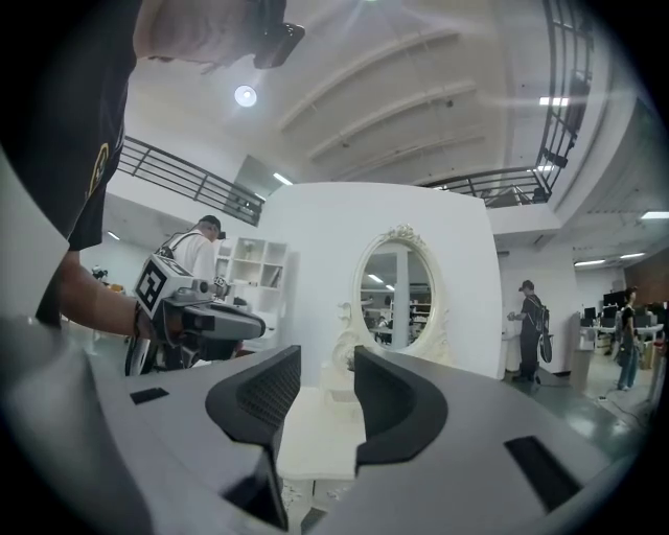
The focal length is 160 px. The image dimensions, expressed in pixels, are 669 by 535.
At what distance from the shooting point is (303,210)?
2.437 metres

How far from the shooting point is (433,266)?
82.8 centimetres

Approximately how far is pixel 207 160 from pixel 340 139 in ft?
12.146

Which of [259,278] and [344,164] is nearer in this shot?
[259,278]

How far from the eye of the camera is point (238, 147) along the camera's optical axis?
338.4 centimetres

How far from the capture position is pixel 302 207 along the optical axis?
2.490m

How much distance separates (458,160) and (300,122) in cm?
508.3

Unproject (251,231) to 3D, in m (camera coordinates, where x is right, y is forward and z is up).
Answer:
(-1.997, 3.543, 0.889)

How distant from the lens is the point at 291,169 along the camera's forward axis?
456.5 cm

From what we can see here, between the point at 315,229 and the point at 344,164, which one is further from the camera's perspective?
the point at 344,164

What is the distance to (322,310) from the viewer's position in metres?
1.653

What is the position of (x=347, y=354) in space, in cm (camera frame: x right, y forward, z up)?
(6.0, 63.9, -37.7)

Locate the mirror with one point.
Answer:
(402, 288)

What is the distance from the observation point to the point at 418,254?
86.2 centimetres

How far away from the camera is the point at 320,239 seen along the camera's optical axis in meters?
1.994

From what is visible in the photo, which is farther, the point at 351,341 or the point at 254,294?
the point at 254,294

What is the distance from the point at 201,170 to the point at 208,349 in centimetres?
434.7

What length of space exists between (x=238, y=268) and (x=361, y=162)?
5083 mm
